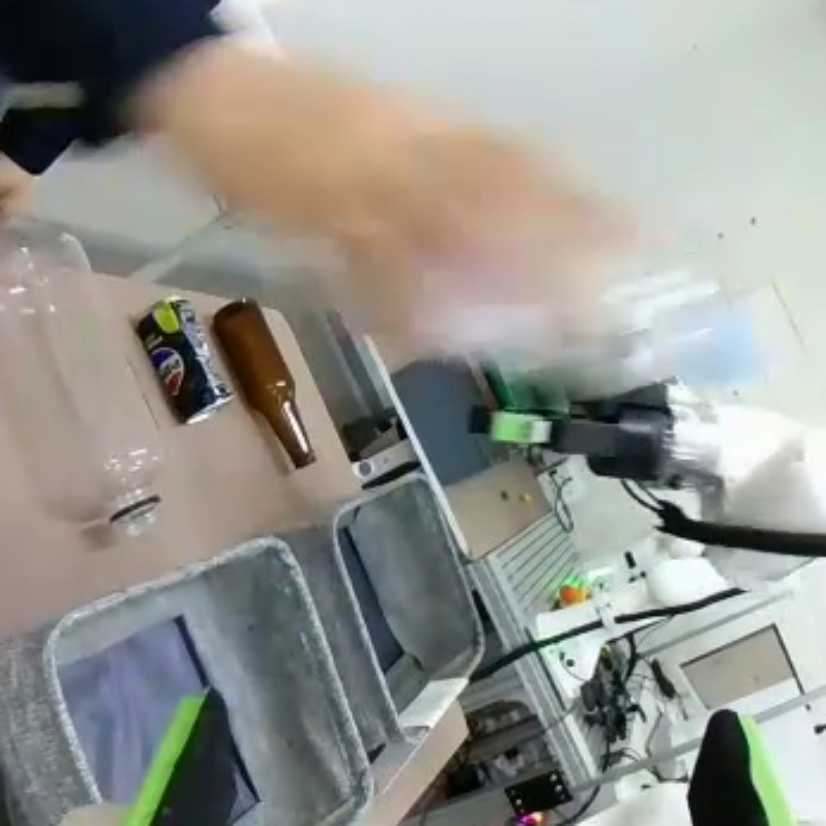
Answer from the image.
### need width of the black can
58 mm

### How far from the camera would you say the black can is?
769 mm

